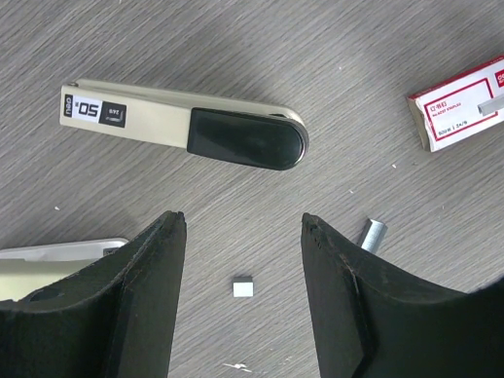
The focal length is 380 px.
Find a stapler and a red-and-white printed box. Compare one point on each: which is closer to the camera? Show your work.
Stapler: pixel (224, 129), depth: about 20.3 cm
Red-and-white printed box: pixel (484, 96), depth: about 24.4 cm
Depths: 20.3 < 24.4
Closer: stapler
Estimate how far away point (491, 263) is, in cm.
28.8
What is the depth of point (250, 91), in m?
0.253
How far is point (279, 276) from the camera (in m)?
0.287
